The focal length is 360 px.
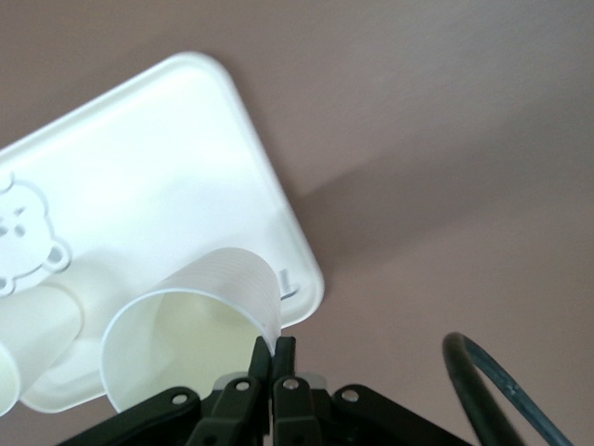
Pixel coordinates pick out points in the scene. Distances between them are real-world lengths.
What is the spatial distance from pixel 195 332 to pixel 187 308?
0.015m

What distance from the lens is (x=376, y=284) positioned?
0.297 metres

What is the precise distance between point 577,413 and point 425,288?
18.4 cm

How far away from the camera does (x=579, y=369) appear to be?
1.001ft

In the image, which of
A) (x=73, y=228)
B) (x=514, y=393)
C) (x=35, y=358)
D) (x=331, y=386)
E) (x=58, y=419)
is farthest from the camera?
(x=58, y=419)

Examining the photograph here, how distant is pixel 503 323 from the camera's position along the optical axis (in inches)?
11.77

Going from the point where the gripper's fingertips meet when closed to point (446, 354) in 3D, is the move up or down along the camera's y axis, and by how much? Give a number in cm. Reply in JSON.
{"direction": "up", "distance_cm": 2.3}

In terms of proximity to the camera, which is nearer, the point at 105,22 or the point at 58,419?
the point at 105,22

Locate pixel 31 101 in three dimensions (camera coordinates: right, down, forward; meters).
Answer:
(-0.208, -0.095, 0.276)

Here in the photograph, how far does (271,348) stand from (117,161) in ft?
0.699

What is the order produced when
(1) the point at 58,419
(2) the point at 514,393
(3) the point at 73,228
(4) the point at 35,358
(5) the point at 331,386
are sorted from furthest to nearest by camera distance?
(1) the point at 58,419
(5) the point at 331,386
(3) the point at 73,228
(4) the point at 35,358
(2) the point at 514,393

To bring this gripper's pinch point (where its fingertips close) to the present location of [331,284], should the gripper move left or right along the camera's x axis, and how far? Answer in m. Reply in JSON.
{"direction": "right", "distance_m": 0.038}

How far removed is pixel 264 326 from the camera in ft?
0.467

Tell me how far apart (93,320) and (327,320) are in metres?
0.208

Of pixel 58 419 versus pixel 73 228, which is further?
pixel 58 419

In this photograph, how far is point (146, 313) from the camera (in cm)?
17.3

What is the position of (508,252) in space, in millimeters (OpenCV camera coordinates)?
(166, 22, 284)

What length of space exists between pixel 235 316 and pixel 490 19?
26.4 centimetres

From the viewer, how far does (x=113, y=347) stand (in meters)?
0.149

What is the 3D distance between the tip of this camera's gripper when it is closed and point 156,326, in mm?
66

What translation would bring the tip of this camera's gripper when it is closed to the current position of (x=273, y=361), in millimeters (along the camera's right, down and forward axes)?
(1, -7, -27)

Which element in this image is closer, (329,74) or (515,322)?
(329,74)

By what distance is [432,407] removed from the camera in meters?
0.324

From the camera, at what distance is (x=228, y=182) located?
10.98 inches

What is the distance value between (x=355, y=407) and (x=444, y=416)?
0.915ft

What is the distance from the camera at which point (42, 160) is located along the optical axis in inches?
11.17

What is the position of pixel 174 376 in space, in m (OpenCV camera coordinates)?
(-0.062, 0.076, 0.179)
